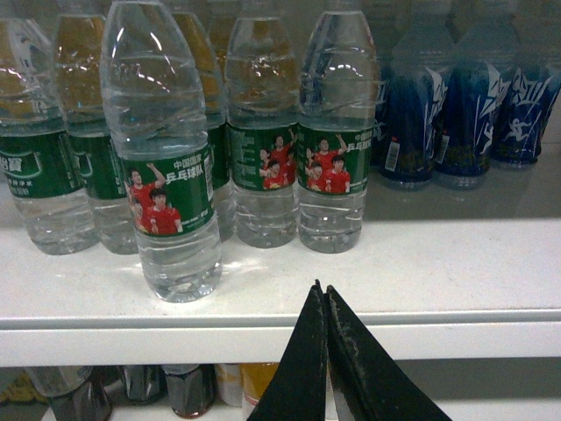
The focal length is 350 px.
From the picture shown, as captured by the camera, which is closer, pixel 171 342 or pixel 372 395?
pixel 372 395

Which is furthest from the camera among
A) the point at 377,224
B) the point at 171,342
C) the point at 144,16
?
the point at 377,224

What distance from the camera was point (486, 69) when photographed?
14.89 inches

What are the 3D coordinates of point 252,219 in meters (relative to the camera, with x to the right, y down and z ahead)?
(-0.031, 0.001, 0.326)

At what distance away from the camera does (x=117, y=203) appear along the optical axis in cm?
29.9

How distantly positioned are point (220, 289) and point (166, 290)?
0.140ft

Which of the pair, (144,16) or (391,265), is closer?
(144,16)

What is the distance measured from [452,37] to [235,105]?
10.78 inches

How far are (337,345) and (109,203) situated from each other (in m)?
0.280

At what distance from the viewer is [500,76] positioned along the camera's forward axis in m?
0.379

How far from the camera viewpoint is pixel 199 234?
0.823 feet

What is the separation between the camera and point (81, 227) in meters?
0.326

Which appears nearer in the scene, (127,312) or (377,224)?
(127,312)

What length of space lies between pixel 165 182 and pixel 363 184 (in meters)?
0.164

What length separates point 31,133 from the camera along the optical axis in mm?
272

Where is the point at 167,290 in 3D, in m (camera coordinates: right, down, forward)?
(-0.091, 0.055, 0.268)

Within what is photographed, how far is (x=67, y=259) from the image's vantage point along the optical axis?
324 millimetres

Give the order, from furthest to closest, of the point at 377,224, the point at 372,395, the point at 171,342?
the point at 377,224 > the point at 171,342 > the point at 372,395

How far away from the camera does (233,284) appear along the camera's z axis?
29.4 centimetres

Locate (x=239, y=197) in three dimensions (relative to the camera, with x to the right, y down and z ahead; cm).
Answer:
(-4.2, -1.9, 31.8)

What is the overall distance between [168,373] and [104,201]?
253 millimetres

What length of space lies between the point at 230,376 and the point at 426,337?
29.2cm

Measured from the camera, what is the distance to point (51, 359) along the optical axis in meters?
0.263
